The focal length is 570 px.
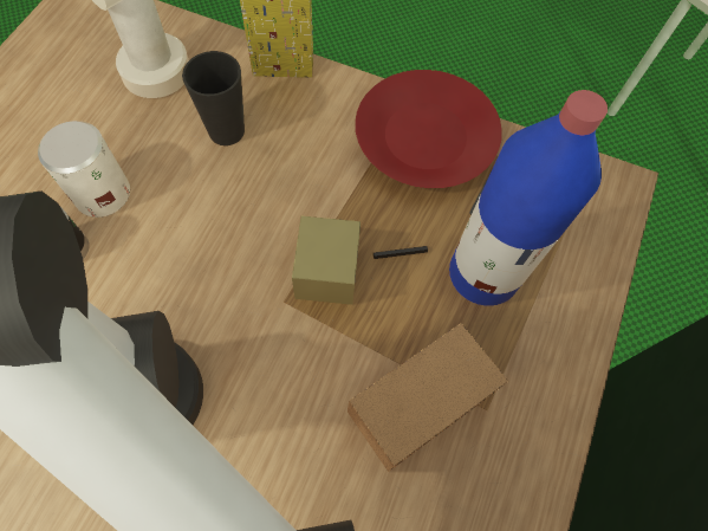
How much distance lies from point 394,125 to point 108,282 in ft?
1.421

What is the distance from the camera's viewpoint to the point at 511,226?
533 mm

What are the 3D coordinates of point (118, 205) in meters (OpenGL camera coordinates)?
(-0.304, 0.078, -0.725)

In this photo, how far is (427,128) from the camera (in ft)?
2.631

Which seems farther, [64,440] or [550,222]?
[550,222]

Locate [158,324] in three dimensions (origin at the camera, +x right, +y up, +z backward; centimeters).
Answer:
(-18.1, -5.5, -52.5)

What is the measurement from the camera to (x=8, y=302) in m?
0.262

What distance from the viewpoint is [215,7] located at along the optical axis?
1.966m

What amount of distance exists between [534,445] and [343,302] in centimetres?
26.5

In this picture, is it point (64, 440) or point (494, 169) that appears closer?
point (64, 440)

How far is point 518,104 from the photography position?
183.3 centimetres

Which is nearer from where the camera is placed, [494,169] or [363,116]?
[494,169]

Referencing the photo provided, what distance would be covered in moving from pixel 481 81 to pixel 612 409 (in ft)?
3.588

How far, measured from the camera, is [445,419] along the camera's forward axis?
580 mm

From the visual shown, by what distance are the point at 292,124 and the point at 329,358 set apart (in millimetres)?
341

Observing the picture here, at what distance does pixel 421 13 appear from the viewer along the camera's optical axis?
1.984 m

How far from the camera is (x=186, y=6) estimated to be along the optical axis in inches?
77.32
